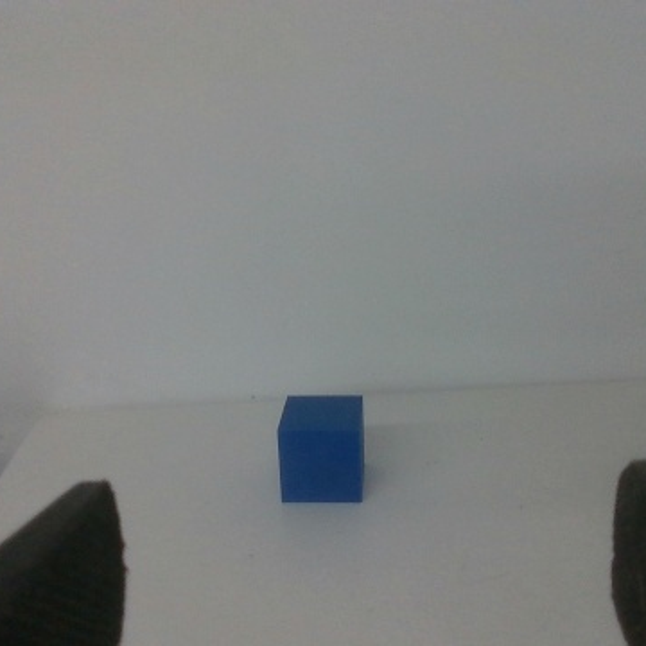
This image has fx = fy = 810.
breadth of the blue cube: 2 in.
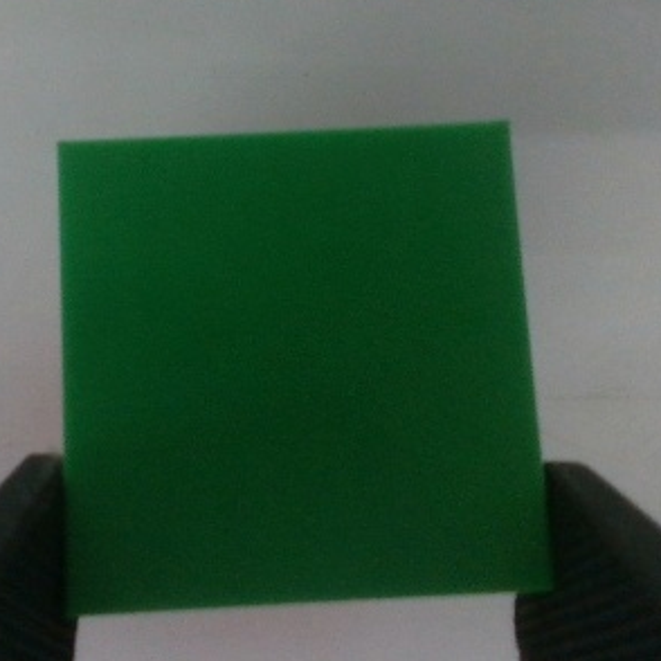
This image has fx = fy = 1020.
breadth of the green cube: 2 in.
